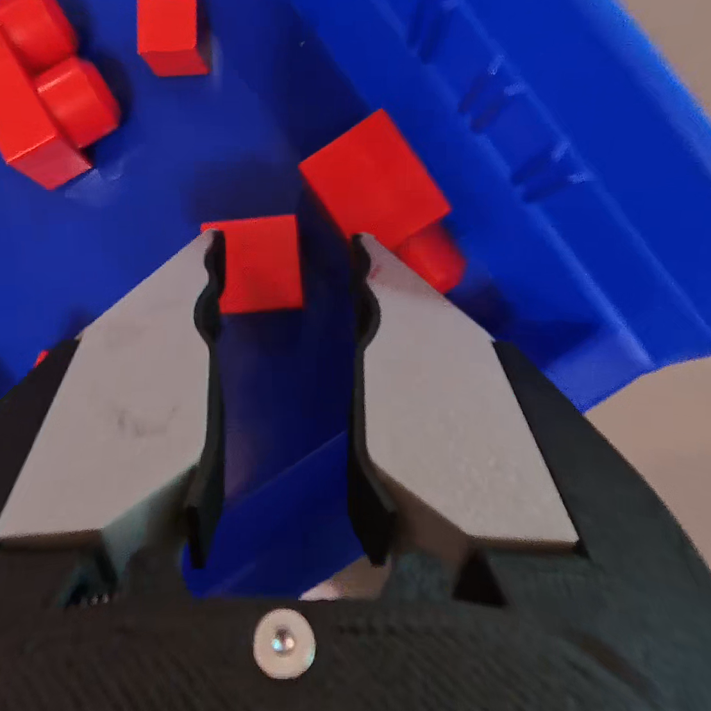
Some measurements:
Q1. Need to know the nearer one: the point at (x=349, y=381) or the point at (x=632, y=342).
A1. the point at (x=632, y=342)

Q2. Do you think the point at (x=407, y=431) or the point at (x=319, y=486) is closer to the camera?
A2. the point at (x=407, y=431)

Q3. In three-dimensional space, how far apart are the point at (x=632, y=342) and the point at (x=319, y=486)?
A3. 10.2 cm

Q4. Now determine: the point at (x=286, y=259) or the point at (x=702, y=156), which is farther from the camera?
A4. the point at (x=286, y=259)

